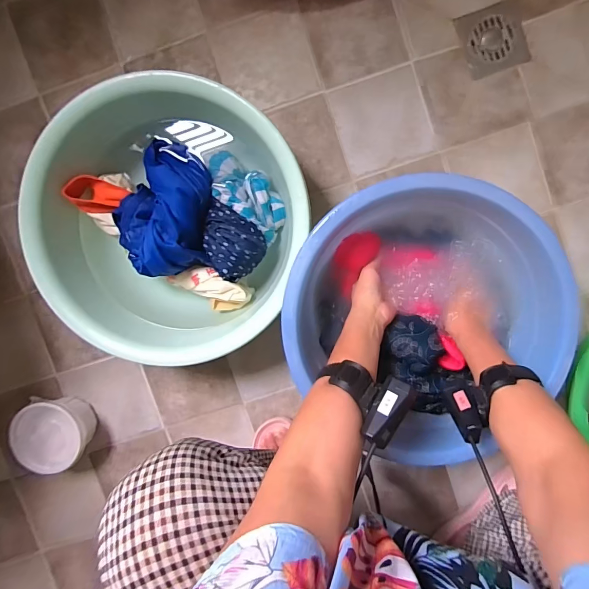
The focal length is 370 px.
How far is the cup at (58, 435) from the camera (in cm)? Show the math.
Opposite edges: (7, 432), (95, 432)
Actual span ≈ 14.8 cm
Span in the image = 95 - 7 = 88 px
Distance = focal length * actual span / span in the image = 370 * 14.8 / 88 = 62.2 cm
